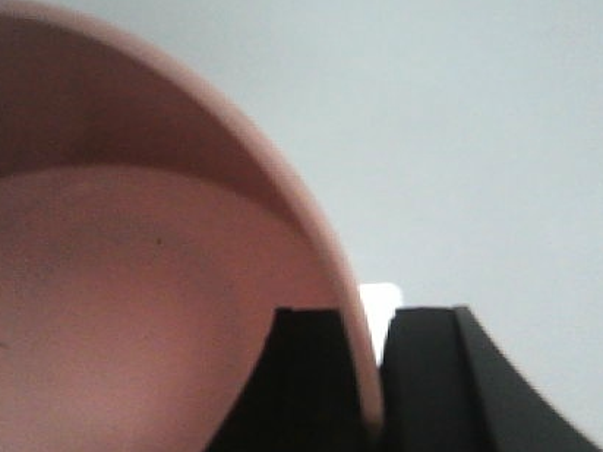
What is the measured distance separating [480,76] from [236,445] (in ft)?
0.87

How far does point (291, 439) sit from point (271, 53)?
23.3 cm

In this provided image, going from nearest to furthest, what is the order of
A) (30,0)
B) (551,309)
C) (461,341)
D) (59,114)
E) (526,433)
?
(526,433)
(461,341)
(59,114)
(30,0)
(551,309)

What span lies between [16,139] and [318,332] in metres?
0.10

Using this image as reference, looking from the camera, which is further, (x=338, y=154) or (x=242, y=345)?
(x=338, y=154)

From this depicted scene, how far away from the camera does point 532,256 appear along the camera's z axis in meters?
0.32

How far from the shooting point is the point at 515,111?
320mm

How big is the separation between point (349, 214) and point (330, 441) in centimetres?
22.3

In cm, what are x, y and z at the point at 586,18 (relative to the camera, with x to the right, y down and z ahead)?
(13.6, -9.9, 32.6)

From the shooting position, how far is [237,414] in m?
0.09

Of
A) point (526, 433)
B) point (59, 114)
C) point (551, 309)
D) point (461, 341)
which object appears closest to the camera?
point (526, 433)

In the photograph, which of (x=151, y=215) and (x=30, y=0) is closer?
(x=151, y=215)

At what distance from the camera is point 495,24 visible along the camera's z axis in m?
0.32

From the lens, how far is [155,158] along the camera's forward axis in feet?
0.59

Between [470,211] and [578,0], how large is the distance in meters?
0.12

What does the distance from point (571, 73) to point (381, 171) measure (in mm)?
106

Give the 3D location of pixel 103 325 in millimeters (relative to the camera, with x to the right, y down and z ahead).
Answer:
(-47, 23, 179)

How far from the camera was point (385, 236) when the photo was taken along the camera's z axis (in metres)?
0.31

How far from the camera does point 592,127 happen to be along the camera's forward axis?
1.076 feet

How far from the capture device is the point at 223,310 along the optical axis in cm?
17.8

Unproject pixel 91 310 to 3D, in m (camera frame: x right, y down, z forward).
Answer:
(-0.049, 0.020, 0.179)

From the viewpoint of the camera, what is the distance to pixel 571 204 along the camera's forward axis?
1.073ft

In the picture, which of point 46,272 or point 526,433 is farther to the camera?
point 46,272
